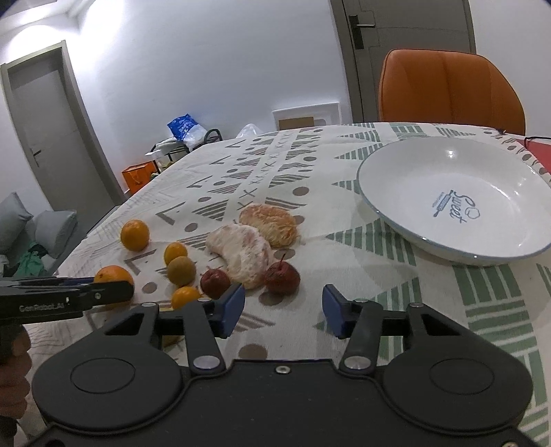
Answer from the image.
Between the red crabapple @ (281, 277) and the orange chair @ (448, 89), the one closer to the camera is the red crabapple.
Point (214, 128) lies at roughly 6.2 feet from the camera.
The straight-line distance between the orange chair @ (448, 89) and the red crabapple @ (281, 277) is 2.5 feet.
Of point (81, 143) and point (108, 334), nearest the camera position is point (108, 334).
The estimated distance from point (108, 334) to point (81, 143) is 9.6 feet.
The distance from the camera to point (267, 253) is 0.7 feet.
